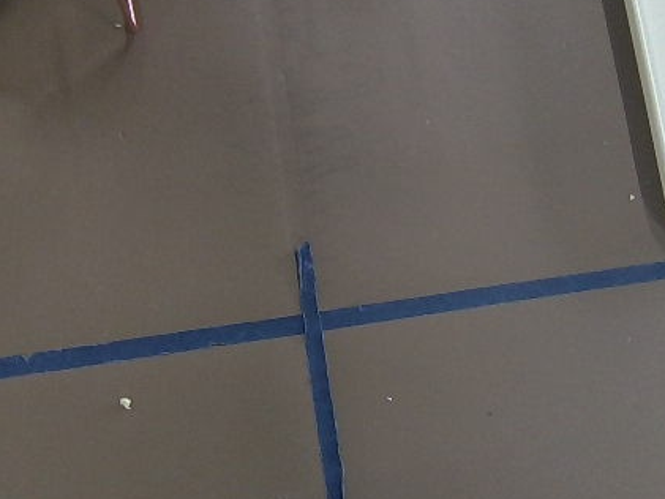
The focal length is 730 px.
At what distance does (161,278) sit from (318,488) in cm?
12.9

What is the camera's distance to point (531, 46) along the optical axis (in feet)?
1.332

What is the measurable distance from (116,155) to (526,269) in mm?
219

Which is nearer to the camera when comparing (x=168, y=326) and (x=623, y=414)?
(x=168, y=326)

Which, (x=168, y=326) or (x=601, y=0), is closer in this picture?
(x=168, y=326)

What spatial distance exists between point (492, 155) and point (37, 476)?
27.7 cm

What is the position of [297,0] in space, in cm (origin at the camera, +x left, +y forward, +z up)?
(1.8, 38.7, 13.0)

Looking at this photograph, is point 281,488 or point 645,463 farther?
point 645,463

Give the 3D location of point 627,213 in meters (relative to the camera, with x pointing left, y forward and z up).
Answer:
(-0.164, 0.404, 0.020)

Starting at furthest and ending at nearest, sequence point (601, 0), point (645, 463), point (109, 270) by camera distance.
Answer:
1. point (601, 0)
2. point (645, 463)
3. point (109, 270)

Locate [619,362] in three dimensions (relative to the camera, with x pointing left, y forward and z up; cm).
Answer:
(-15.6, 39.4, -6.1)

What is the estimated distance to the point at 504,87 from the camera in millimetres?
401

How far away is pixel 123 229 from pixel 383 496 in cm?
18.4

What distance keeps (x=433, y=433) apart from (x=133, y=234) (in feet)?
0.591

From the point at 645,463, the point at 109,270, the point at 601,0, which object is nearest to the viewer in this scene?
the point at 109,270

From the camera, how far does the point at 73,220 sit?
35.7 cm

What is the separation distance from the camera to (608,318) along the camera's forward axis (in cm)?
39.5

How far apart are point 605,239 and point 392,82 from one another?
0.474 feet

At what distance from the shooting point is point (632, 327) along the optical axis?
1.303ft

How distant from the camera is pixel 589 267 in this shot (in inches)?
15.62

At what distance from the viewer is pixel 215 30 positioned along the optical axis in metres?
0.379

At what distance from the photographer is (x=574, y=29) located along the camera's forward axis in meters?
0.411

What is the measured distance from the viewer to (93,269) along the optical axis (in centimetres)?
35.6
